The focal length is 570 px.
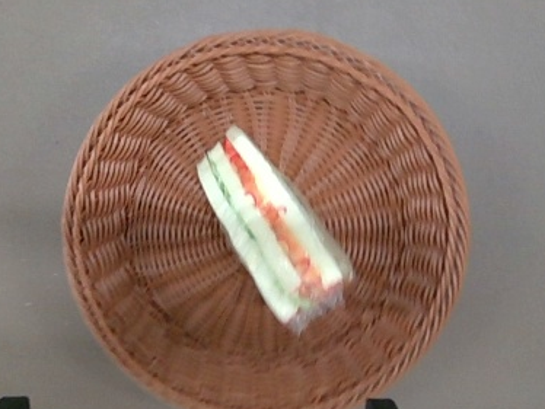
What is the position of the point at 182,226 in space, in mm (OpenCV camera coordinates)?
(-72, 18, 448)

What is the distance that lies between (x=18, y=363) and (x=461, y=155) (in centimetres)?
41.2

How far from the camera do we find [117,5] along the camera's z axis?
43.4 centimetres

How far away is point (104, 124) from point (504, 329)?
36.4 centimetres

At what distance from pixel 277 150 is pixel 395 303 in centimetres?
15.1

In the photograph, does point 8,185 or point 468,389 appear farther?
point 468,389

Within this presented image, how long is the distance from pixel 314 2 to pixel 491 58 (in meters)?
0.144

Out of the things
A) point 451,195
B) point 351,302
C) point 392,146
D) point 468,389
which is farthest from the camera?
point 468,389

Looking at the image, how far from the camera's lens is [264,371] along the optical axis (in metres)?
0.457

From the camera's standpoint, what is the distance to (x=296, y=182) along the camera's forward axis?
0.437m

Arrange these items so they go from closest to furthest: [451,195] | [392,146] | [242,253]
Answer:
[242,253] → [451,195] → [392,146]

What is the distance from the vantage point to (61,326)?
47.2cm

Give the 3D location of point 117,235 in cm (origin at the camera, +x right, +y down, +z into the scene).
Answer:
(-12.3, 2.4, 43.9)

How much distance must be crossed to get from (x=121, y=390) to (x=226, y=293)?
0.134 metres

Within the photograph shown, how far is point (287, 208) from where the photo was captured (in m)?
0.361

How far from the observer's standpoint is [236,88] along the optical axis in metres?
0.426

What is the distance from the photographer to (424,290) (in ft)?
1.402

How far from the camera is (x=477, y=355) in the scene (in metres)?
0.484

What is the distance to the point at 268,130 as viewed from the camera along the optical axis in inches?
17.15

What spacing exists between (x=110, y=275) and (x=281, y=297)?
161mm

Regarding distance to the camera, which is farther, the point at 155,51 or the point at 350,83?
the point at 155,51

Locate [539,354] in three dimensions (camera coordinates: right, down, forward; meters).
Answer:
(0.227, 0.128, 0.485)

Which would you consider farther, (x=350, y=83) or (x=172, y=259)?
(x=172, y=259)
